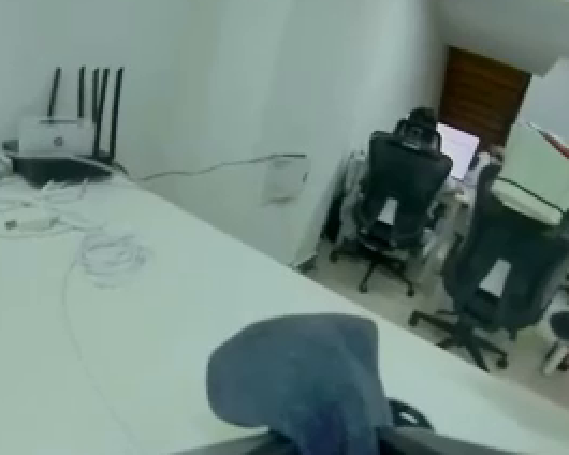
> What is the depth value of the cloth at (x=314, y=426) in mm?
~92 millimeters
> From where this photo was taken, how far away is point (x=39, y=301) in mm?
~297 millimeters
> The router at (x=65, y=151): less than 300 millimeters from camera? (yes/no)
No
